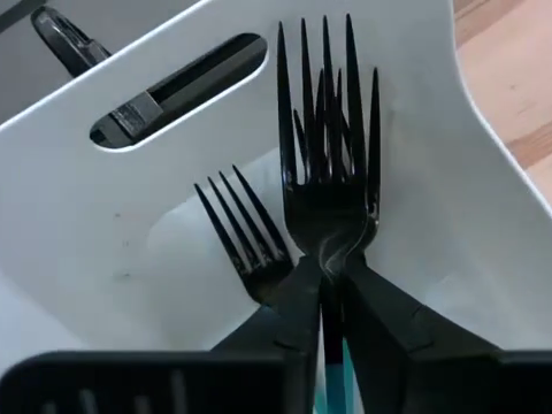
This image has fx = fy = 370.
Query: Distance of the point at column 155, row 329 from the lens (centimeters)?
Result: Close to 14.9 centimetres.
Query: How far does the point at column 242, row 202 lie from the point of view of this shot (centimeters)?
Result: Depth: 15.6 centimetres.
Query: Can you tell me whether the point at column 110, row 62 or the point at column 462, row 186 is closer to the camera?
Result: Going with the point at column 110, row 62.
Query: Could you estimate how far the point at column 215, row 216 is from the camera (centimeters)?
Result: I'd say 15.6 centimetres.
Query: Tell me how far into the scene the point at column 447, row 162 sits, measured from the camera. Measure in centimeters.
Result: About 14.6 centimetres.
Query: How far back from the lens is the point at column 492, row 329 (centimeters)?
Result: Somewhere near 13.1 centimetres.
